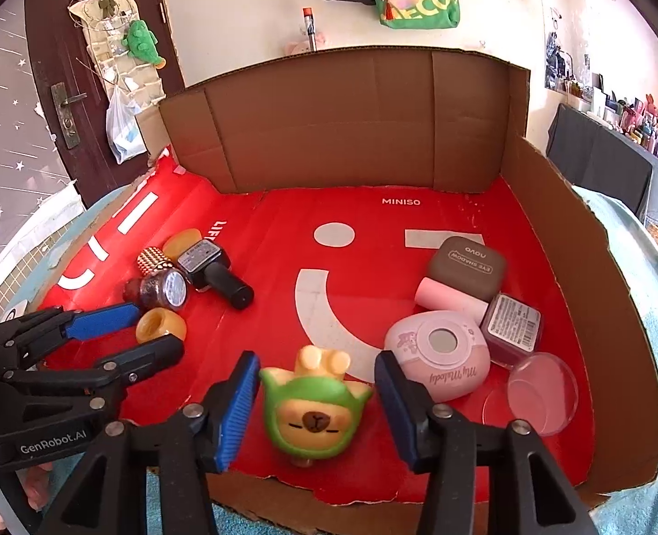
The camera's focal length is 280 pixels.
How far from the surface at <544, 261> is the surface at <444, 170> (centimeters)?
12.8

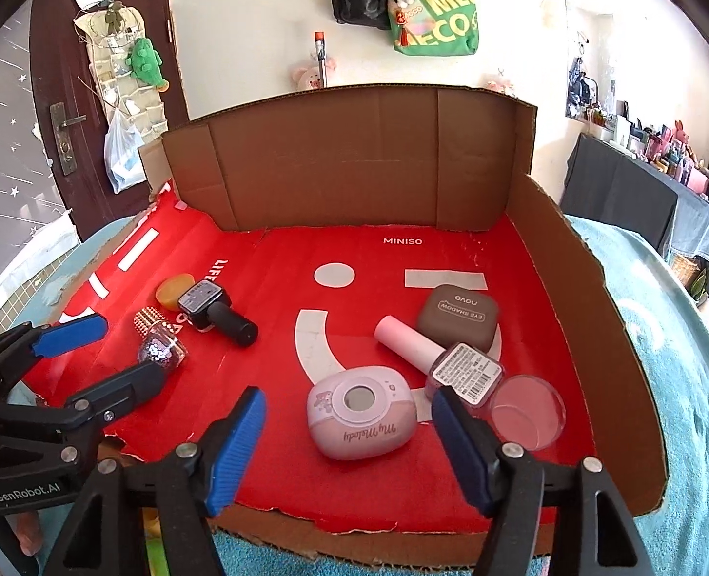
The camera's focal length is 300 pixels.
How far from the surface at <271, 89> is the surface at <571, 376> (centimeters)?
137.7

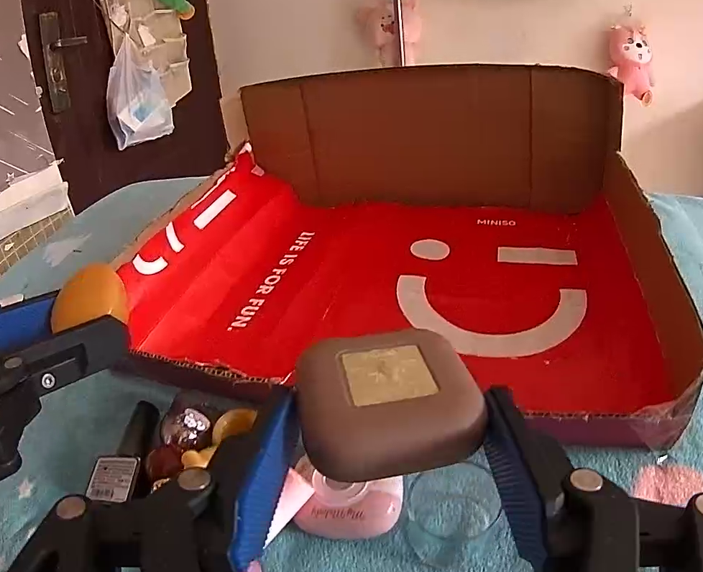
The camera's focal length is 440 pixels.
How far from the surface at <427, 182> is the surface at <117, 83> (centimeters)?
98.9

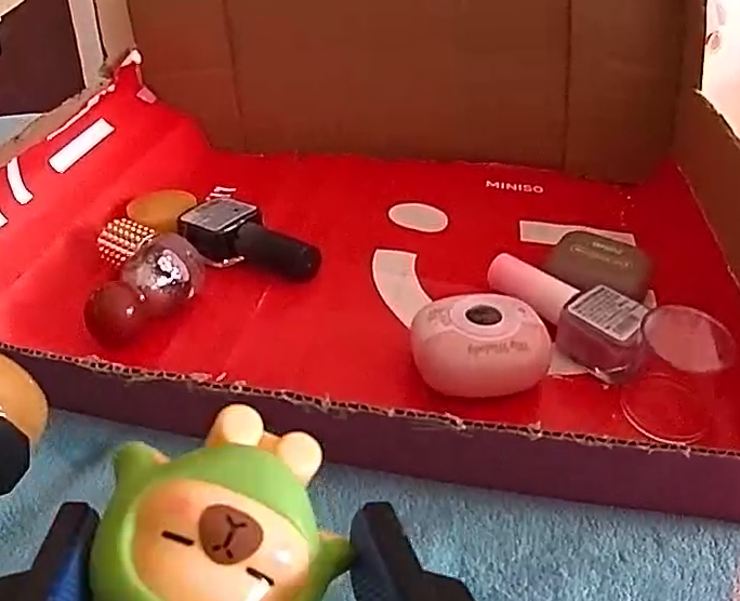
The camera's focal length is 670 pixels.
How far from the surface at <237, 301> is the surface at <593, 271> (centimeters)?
15.6

